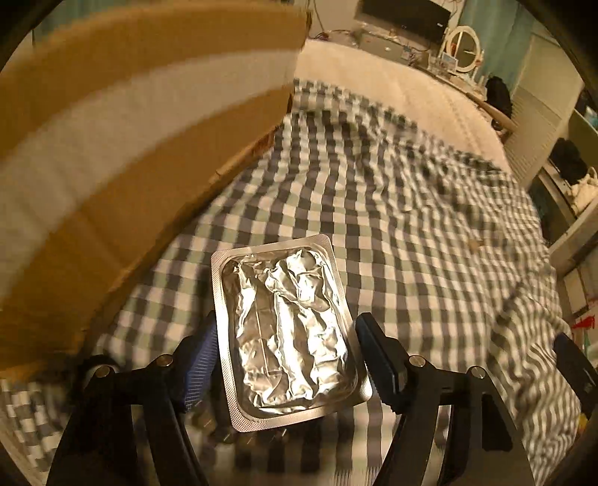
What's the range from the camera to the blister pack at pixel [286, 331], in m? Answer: Approximately 0.103 m.
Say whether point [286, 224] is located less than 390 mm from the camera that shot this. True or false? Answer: True.
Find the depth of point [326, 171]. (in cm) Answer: Approximately 19.6 cm.
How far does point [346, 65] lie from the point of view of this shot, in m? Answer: Approximately 0.278 m.
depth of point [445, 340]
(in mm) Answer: Approximately 129 mm.
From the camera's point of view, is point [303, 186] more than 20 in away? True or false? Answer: False.
